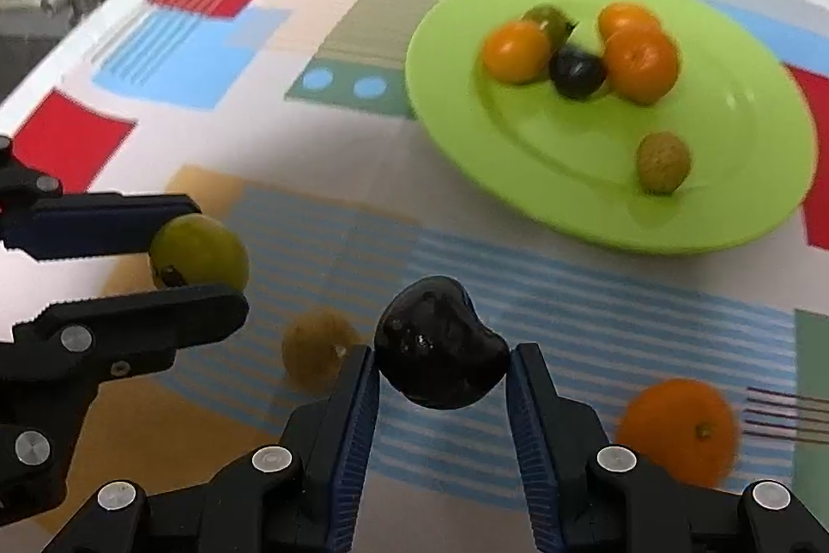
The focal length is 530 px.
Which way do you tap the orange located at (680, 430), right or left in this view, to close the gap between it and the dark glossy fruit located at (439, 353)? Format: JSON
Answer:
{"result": "left"}
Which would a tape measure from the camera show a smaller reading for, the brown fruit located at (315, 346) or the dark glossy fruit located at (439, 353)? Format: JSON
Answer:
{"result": "the dark glossy fruit"}
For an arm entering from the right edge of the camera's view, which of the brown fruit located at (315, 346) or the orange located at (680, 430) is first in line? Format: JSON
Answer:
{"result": "the orange"}
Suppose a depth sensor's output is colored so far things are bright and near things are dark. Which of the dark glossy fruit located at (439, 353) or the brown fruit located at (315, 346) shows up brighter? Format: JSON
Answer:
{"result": "the brown fruit"}
